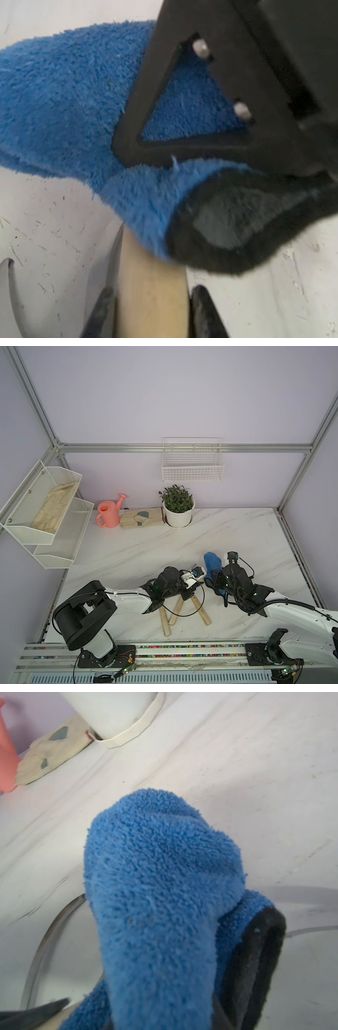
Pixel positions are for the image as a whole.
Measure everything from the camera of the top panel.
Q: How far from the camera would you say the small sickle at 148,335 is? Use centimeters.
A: 7.5
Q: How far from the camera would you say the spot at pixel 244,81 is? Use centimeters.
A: 8.0
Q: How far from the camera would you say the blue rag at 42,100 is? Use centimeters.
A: 11.0
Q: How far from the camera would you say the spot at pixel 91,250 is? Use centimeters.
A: 21.0
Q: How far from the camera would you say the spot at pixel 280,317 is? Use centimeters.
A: 18.1
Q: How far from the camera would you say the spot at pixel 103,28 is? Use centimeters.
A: 11.1
